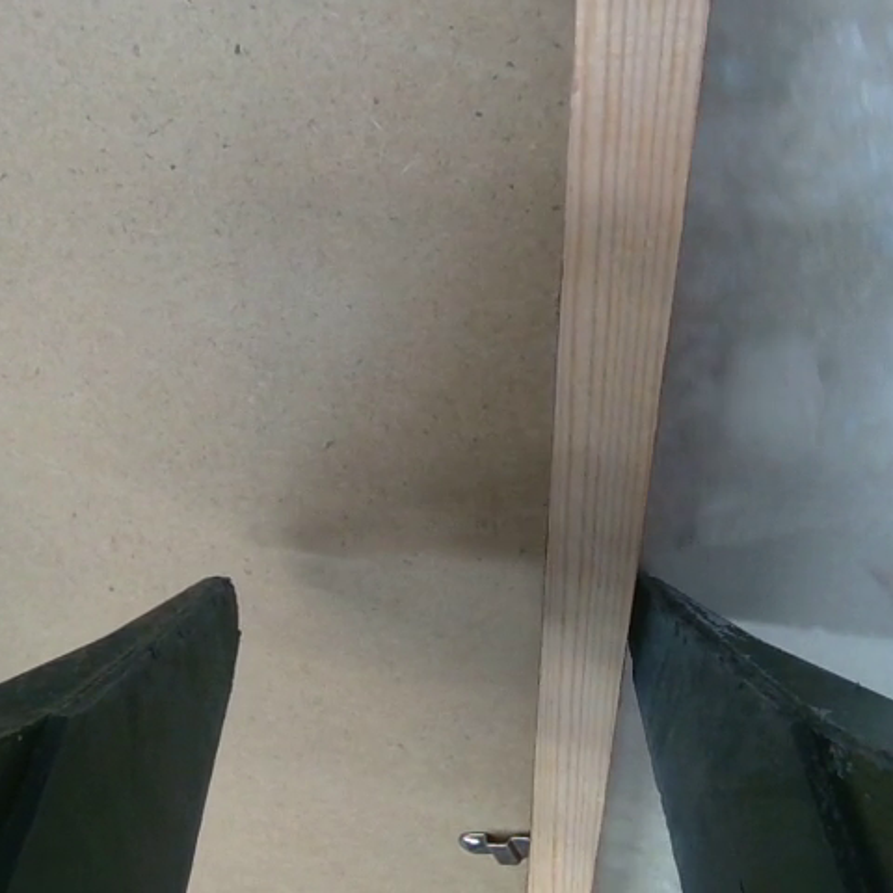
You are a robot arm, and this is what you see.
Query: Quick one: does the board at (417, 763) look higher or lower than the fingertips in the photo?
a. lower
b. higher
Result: a
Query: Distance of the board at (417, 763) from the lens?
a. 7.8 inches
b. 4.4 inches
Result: a
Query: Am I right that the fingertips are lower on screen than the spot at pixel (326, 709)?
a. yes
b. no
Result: b
